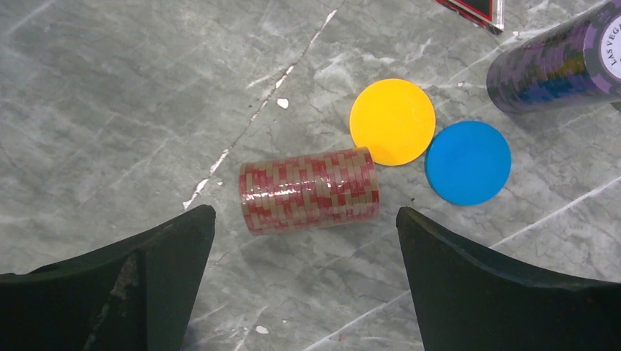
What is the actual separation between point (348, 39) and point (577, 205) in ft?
0.57

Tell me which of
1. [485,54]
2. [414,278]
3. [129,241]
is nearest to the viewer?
[129,241]

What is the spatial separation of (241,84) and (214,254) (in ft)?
0.34

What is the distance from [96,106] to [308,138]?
0.419 ft

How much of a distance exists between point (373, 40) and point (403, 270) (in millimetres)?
140

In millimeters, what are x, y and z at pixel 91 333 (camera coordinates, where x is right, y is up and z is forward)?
(-50, -35, 70)

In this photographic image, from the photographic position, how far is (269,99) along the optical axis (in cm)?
18.7

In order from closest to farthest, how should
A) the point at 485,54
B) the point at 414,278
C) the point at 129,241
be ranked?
1. the point at 129,241
2. the point at 414,278
3. the point at 485,54

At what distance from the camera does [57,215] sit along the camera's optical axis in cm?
19.3

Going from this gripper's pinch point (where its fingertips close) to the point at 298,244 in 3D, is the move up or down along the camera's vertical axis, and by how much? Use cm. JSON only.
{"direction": "down", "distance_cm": 2.5}

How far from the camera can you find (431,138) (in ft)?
0.60

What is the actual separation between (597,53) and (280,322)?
0.684 feet

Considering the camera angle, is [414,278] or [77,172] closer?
[414,278]

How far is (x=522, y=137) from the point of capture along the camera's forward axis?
0.19m

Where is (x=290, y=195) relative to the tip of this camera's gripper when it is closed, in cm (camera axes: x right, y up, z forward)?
(-0.7, 0.8, 0.4)

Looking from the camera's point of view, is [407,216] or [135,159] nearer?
[407,216]

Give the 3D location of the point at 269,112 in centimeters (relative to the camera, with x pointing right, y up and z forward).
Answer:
(-2.7, 3.6, 18.8)

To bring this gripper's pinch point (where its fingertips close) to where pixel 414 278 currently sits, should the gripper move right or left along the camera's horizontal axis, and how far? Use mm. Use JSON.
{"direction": "right", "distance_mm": 44}

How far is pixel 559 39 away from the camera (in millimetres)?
135

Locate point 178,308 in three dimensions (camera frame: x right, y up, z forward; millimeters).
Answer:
(-49, -48, 113)

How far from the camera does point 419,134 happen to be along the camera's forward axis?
0.604 ft

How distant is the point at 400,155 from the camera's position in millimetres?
186

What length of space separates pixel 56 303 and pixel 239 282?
14.4 centimetres

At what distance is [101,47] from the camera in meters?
0.18

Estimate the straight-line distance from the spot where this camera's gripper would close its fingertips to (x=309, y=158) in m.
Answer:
0.03

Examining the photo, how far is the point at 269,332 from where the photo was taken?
0.20 metres

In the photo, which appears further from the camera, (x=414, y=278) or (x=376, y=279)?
(x=376, y=279)
